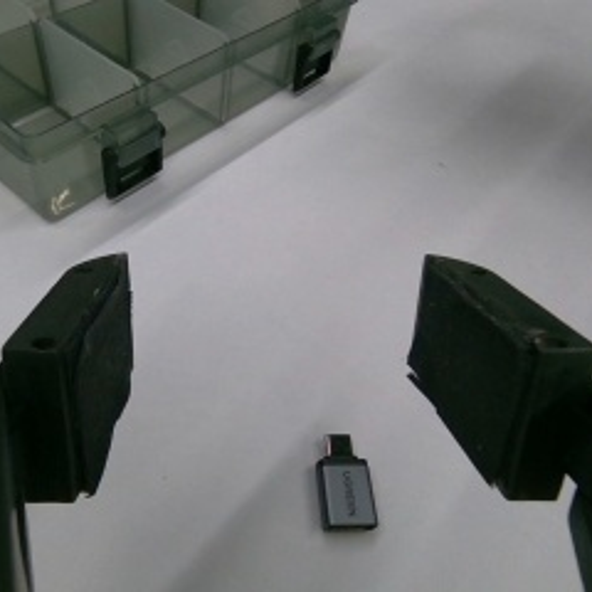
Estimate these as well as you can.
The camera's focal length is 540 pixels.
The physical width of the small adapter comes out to 0.6 in.
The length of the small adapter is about 1.0 in.
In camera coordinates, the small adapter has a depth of 5.8 in.
